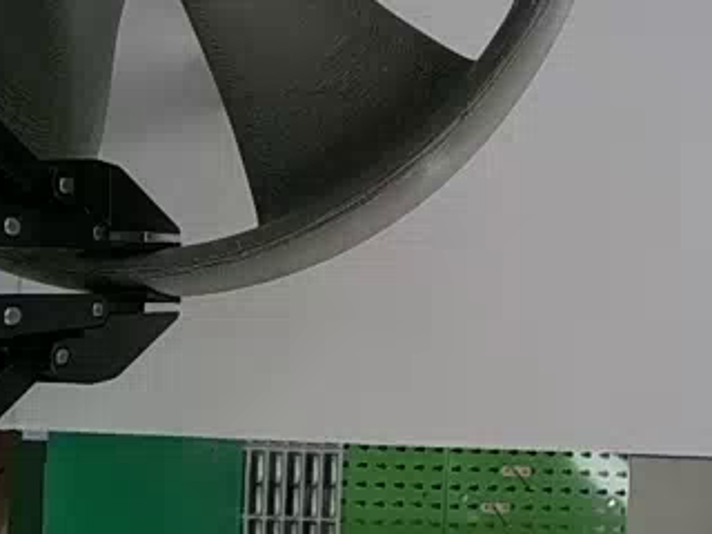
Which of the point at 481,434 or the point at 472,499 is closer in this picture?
the point at 481,434

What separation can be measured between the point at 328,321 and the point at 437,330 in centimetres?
8.7

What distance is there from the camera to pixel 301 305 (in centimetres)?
38.4

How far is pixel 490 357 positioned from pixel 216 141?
278 millimetres

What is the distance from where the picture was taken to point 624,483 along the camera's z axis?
4.080ft

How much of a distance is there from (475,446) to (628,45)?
1.137 feet

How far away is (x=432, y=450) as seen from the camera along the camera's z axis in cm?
124.9

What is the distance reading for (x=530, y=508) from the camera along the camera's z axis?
1249 millimetres

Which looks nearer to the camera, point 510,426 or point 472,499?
point 510,426

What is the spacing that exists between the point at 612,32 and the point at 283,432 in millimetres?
417

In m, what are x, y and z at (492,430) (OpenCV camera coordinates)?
(0.111, 0.132, 0.383)

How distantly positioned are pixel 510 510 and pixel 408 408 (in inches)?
42.65

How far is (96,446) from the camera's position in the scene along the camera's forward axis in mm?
450

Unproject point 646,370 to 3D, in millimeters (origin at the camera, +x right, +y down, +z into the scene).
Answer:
(237, 85, 382)

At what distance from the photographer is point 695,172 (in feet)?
1.24

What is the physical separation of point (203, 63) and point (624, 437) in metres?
0.45

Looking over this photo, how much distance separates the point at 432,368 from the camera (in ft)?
1.26

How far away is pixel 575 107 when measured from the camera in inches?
14.95

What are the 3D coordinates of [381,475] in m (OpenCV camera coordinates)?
(0.068, 0.546, 1.249)

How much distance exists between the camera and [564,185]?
1.249 feet
